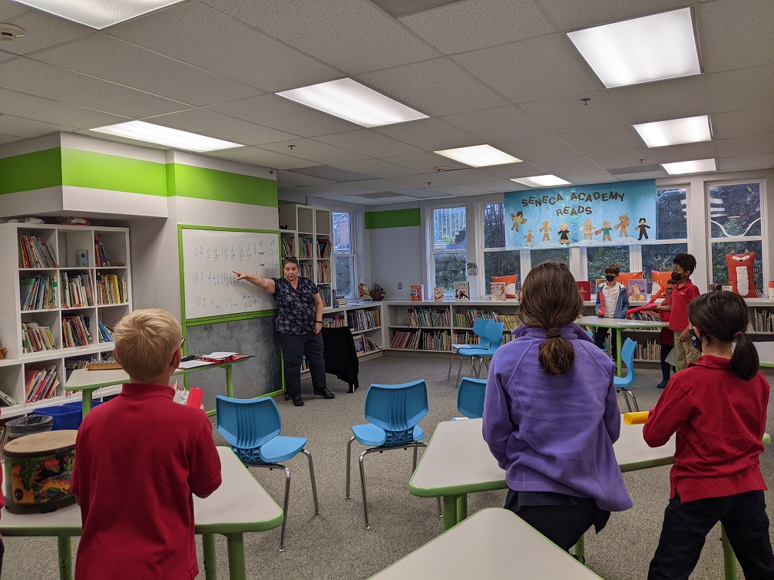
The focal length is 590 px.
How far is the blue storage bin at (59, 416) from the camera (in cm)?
447.7
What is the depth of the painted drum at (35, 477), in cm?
183.0
